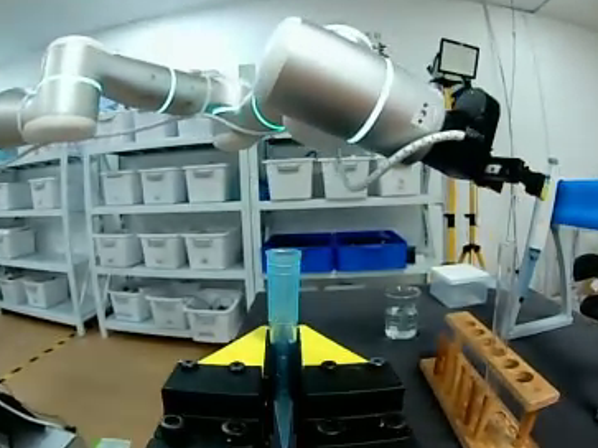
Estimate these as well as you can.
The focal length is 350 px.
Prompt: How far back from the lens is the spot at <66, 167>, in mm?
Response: 2059 mm

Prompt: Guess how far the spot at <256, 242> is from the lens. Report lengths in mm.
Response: 2050 mm

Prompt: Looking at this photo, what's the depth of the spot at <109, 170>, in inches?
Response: 96.5 in

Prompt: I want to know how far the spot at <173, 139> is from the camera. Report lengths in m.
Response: 2.021 m

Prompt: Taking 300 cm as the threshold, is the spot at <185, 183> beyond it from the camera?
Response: no

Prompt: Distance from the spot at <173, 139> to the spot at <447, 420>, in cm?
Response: 208.1 cm

